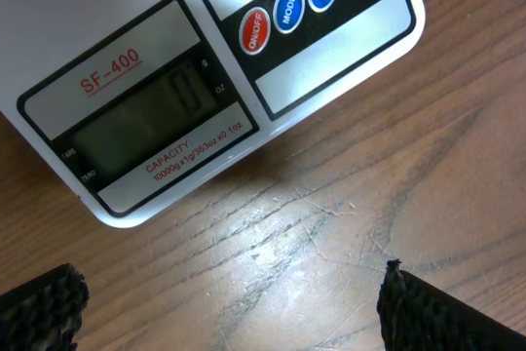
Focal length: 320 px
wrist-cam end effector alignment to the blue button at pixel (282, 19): right by 1.8cm / up by 7.3cm
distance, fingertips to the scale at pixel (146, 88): 7.4cm
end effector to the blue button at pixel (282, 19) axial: 5.6cm
